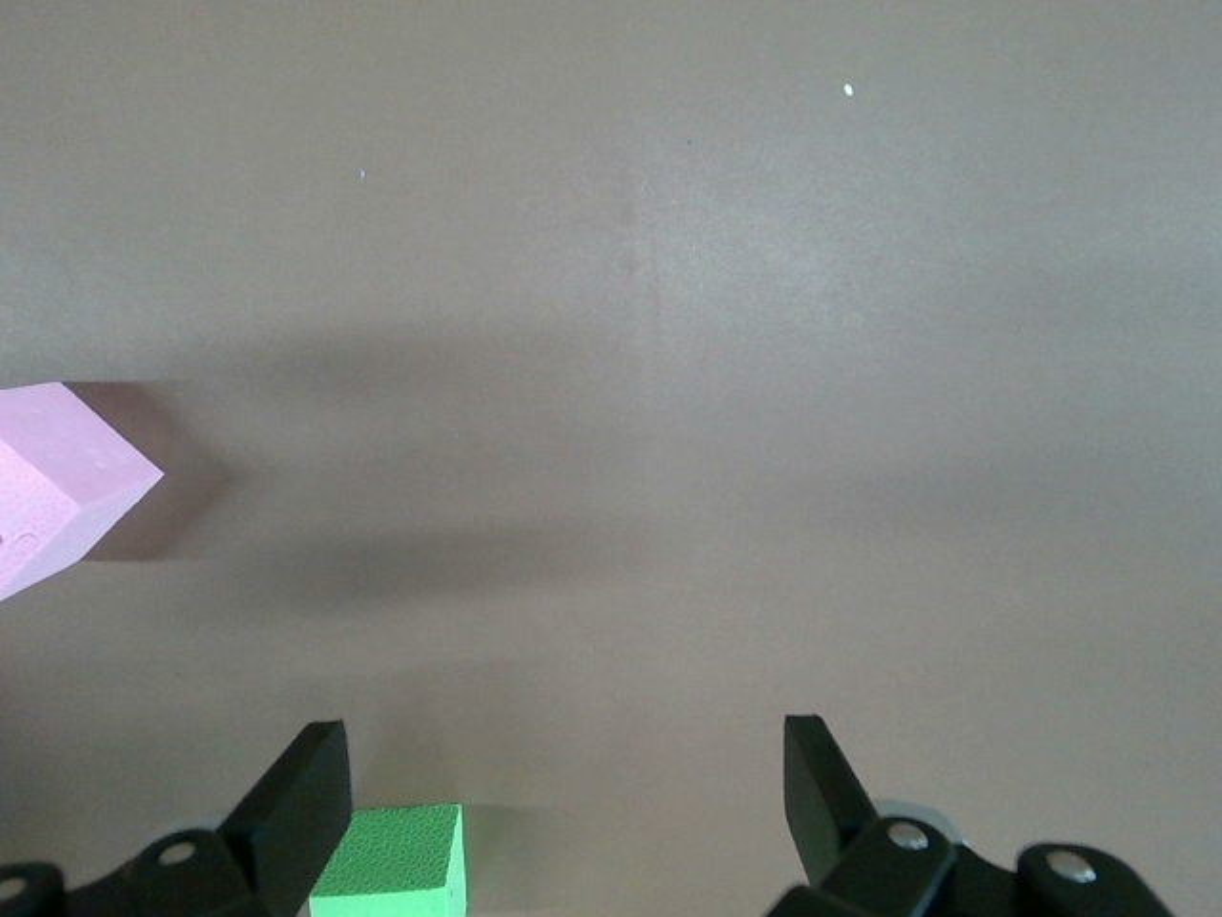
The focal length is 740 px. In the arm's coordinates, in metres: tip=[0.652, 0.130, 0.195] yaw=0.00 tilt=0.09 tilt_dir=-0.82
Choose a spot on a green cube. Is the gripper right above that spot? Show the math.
Green cube: pixel (392, 849)
Where the gripper would land: (563, 511)
Offset right in the picture ≈ -0.086 m
Offset up in the picture ≈ -0.157 m
Picture right, in the arm's axes = (cos(yaw), sin(yaw)) = (cos(0.00), sin(0.00)) = (1.000, 0.000)
Picture up, in the arm's axes = (-sin(yaw), cos(yaw)) = (0.000, 1.000)
Move = offset right * picture right + offset up * picture up = -0.086 * (1.000, 0.000) + (-0.157) * (0.000, 1.000) = (-0.086, -0.157) m
Target = tip + move = (0.652, 0.130) + (-0.086, -0.157) = (0.566, -0.027) m
Length of the move = sqrt((-0.086)^2 + (-0.157)^2) = 0.179 m
Lined up (within 0.02 m)? 0.179 >= 0.02, so no
